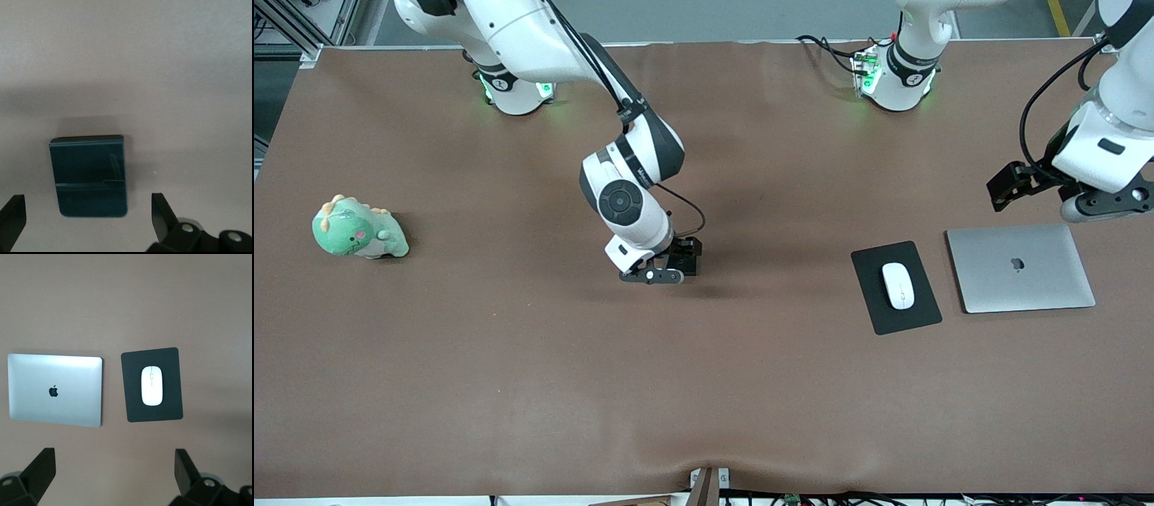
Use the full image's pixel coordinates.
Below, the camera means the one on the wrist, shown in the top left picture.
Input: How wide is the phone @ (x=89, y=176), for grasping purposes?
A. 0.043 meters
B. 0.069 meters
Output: B
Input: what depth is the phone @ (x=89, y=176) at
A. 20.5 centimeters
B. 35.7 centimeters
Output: A
